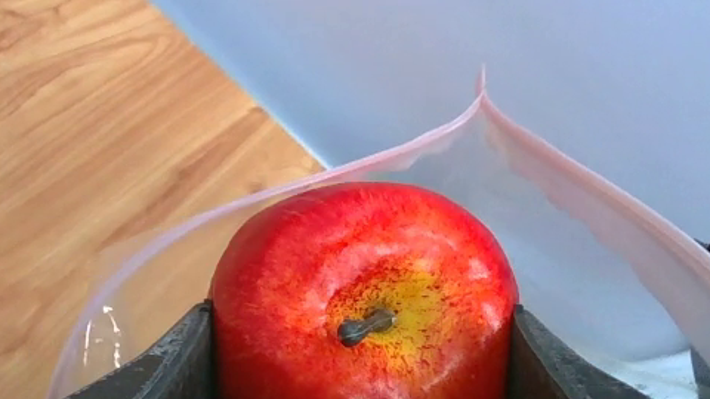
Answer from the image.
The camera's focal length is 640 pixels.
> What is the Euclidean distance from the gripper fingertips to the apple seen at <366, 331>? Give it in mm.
29 mm.
